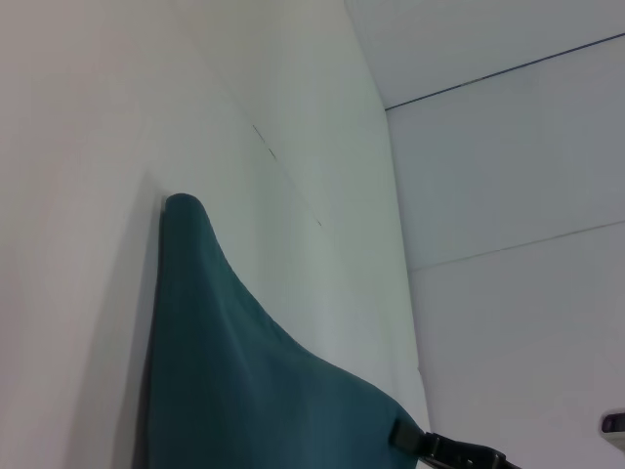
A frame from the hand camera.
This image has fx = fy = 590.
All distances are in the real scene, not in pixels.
[request] Judging from the image, how far is the spot at pixel (403,185) from the spot at pixel (144,196)? Tell me briefly.
[reply] Close to 35.6in.
[request] depth of the spot at pixel (170,426)
Tell me briefly.
[reply] I'd say 9.9in.
[request] Looking at this photo, what's the depth of the spot at pixel (269,304)? Tell me briefly.
[reply] 16.6in, roughly.
[request] quick check: the spot at pixel (343,249) or the spot at pixel (116,88) closer to cam? Tell me briefly.
[reply] The spot at pixel (116,88), by the look of it.
[request] Give the depth of the spot at pixel (144,196) relative to the camera. Tell me briefly.
[reply] Its depth is about 11.8in.
[request] Say the depth of the spot at pixel (403,185). Tell me briefly.
[reply] 45.6in from the camera.
[request] What depth would a depth sensor at the camera report for the spot at pixel (456,256)? Tell me briefly.
[reply] Maybe 41.3in.
[request] distance the spot at pixel (116,88) and the spot at pixel (170,426)
Tell me briefly.
[reply] Straight line: 6.6in.
